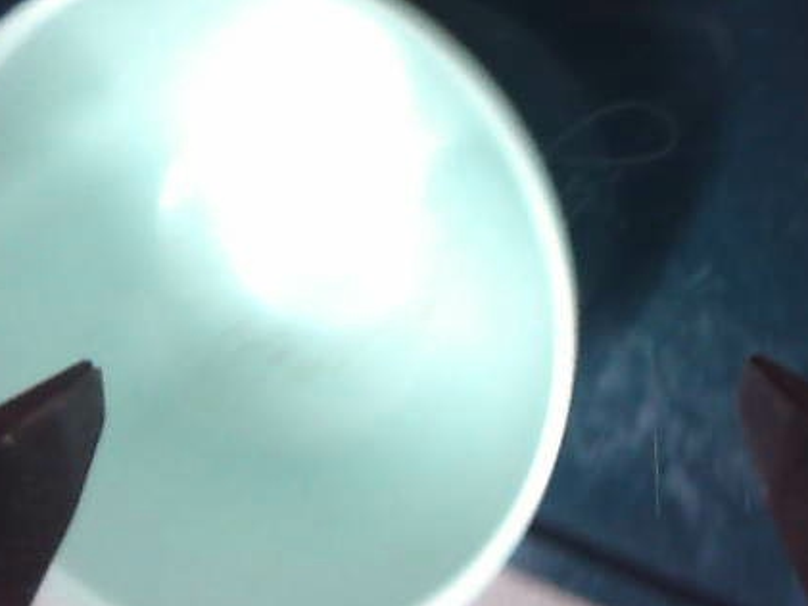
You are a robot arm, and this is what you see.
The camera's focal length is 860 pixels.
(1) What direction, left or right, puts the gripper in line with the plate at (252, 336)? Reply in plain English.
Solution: Left.
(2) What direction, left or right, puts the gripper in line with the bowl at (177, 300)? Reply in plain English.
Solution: Left.
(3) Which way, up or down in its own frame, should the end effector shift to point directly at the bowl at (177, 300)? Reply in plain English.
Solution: Move down.
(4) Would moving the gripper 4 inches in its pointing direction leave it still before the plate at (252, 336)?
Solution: no
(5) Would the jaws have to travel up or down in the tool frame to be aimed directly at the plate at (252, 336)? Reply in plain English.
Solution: The gripper should go down.
